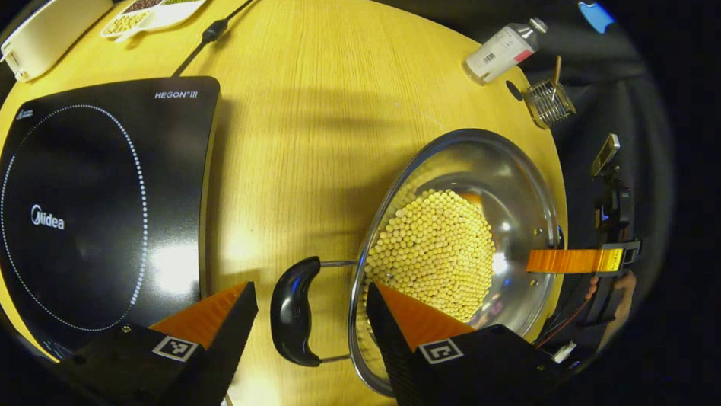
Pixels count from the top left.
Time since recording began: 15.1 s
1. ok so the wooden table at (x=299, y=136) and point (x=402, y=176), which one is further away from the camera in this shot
The wooden table at (x=299, y=136)
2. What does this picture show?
It shows a wooden table with a black Midea cooktop beside a metal pan of small round yellow beans or balls, with my gripper's fingers at the bottom.
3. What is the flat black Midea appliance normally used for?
Heating pans to cook food
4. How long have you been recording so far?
I have been recording for 15.1 seconds.
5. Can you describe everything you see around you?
A shiny metal pan with a black handle, holding a heap of small round yellow beans or balls, sits on a light wooden table. To its left is a black Midea cooktop, with a tray of small items near the top left and a clear bottle with a white label near the top right. My gripper's fingers, with orange parts and black-and-white markers, reach in from the bottom, and the area beyond the table is dark.
